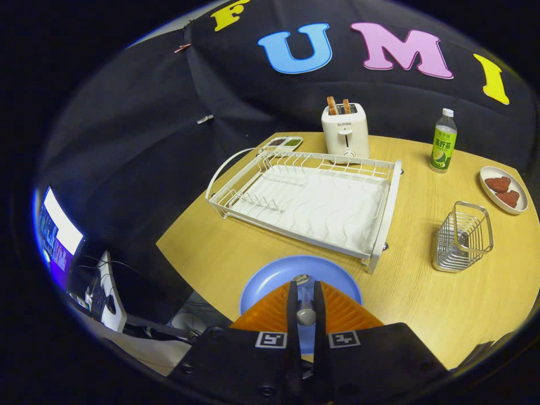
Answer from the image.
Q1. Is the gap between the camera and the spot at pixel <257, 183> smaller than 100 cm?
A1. yes

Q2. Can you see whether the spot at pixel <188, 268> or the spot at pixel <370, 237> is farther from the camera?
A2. the spot at pixel <188, 268>

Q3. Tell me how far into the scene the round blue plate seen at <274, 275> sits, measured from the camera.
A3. 28.1 cm

